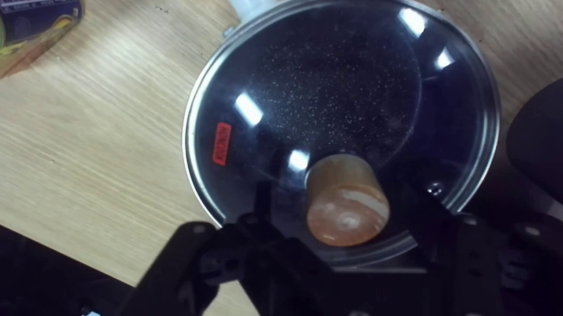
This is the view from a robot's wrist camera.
Tell me if the spot at (x=172, y=102) is nearer to the camera than 30 centimeters. yes
How far is the spot at (x=499, y=50) from me, looking through this camera? ~23.4 centimeters
If I'm looking through this camera, how far away is the spot at (x=134, y=158)? ~28.5 centimeters
Please estimate how far the spot at (x=282, y=280) lies from the spot at (x=134, y=158). ~23.8 centimeters
What is the true 3D distance from the spot at (x=12, y=21) to the spot at (x=172, y=102)? ~11.1 centimeters
Quick one: depth of the spot at (x=282, y=280)? ~8.9 centimeters
Does the spot at (x=58, y=110) appear closer to the camera than the spot at (x=12, y=21) in this picture? no
